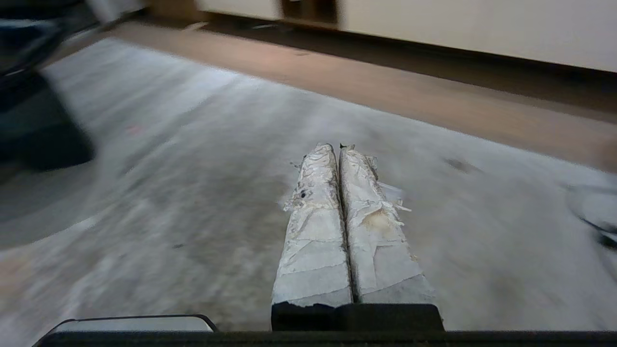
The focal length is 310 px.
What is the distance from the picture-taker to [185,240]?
86.8 centimetres

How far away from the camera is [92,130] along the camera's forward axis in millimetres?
1299

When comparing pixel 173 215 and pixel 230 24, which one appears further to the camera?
pixel 230 24

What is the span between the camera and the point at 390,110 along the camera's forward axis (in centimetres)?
116.5

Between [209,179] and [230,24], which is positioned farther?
[230,24]

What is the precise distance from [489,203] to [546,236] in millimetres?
147

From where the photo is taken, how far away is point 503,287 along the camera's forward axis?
684 millimetres

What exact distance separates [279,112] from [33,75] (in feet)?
2.485

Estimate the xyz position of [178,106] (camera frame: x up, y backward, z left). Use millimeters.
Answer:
(293, -1341, 564)

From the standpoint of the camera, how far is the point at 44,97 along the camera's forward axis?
93.6 centimetres

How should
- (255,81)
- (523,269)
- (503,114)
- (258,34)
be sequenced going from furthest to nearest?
(258,34)
(255,81)
(503,114)
(523,269)

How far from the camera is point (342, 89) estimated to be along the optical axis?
4.246 feet

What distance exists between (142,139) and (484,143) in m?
1.241

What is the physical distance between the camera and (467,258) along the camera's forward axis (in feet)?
2.432

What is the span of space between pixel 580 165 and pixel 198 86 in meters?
1.465

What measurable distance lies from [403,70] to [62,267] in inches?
55.05

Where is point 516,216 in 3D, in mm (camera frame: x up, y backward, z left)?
(-111, -800, -543)

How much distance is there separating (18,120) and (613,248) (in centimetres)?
166.4

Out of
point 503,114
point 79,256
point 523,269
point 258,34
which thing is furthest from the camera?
point 258,34

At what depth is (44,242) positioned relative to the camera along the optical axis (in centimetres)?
92.1

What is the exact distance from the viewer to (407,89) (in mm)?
1241

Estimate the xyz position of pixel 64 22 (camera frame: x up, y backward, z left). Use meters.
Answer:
(0.462, -0.939, 0.745)

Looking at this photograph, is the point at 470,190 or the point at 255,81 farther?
the point at 255,81
